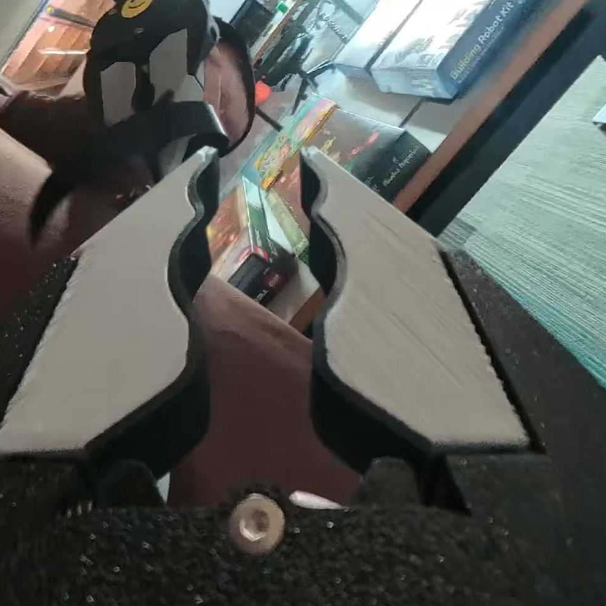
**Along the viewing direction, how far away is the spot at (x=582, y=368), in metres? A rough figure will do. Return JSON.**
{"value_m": 0.08}

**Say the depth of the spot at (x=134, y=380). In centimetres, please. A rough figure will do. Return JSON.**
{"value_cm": 7}

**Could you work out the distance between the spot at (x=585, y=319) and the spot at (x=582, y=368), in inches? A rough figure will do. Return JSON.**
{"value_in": 52}

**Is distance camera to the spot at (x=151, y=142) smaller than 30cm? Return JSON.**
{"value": true}

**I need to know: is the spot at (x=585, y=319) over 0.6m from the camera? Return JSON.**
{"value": true}

